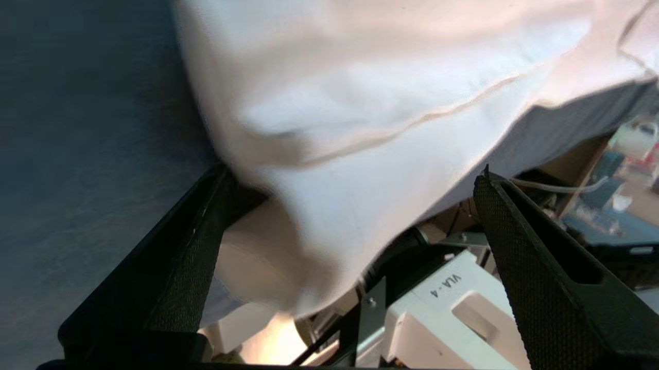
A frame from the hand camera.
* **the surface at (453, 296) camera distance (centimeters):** 48
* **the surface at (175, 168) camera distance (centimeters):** 11
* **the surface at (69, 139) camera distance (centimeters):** 9
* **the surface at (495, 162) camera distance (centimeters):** 32
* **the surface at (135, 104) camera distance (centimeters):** 9
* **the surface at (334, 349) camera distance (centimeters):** 44
